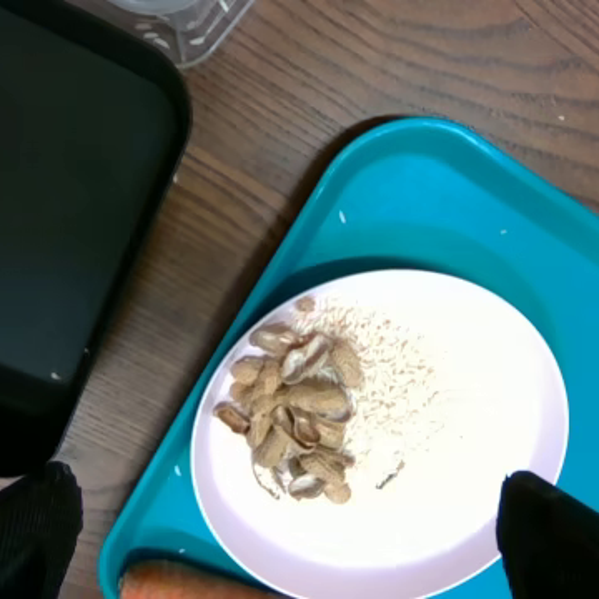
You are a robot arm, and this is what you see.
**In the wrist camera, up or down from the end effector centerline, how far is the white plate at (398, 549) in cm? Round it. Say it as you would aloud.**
Eighteen centimetres down.

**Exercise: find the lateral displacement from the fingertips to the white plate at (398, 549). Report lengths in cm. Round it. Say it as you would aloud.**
Six centimetres right.

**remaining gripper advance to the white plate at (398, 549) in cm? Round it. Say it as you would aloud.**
Fourteen centimetres.

